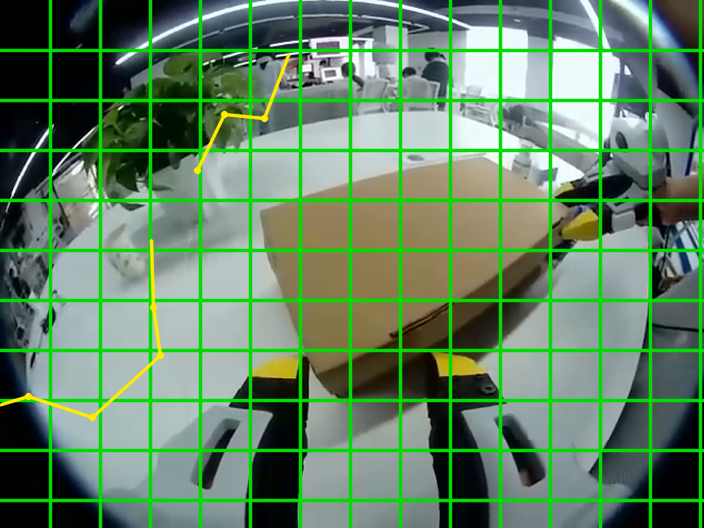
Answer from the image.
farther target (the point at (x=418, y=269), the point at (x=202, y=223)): The point at (x=202, y=223).
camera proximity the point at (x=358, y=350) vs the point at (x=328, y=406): The point at (x=358, y=350).
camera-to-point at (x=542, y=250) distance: 161 mm.
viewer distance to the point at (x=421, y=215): 171 mm.
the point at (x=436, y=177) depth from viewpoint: 214 mm.
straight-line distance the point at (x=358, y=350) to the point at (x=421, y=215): 112 mm.
